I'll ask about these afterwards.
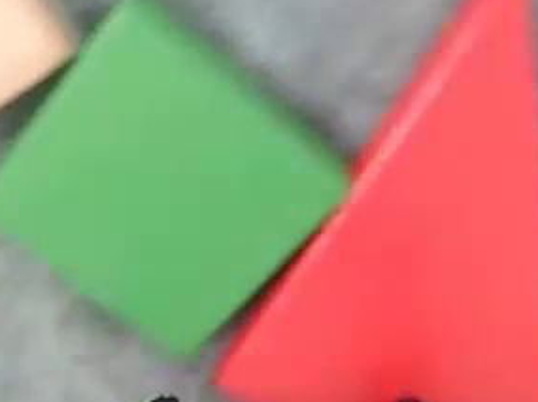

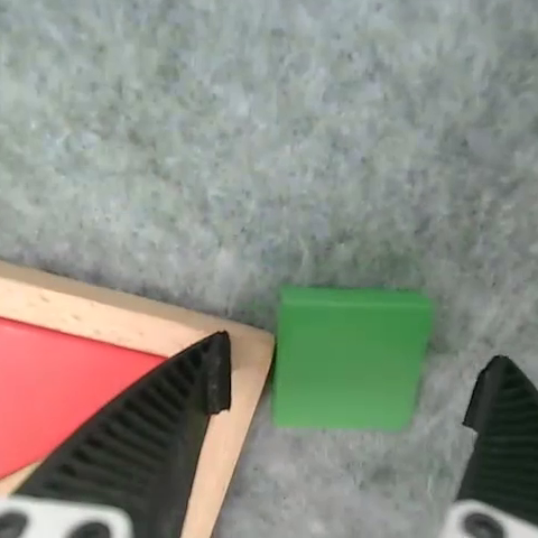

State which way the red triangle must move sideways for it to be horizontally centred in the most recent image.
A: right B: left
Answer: A
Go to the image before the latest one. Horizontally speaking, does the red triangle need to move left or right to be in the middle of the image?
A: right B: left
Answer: B
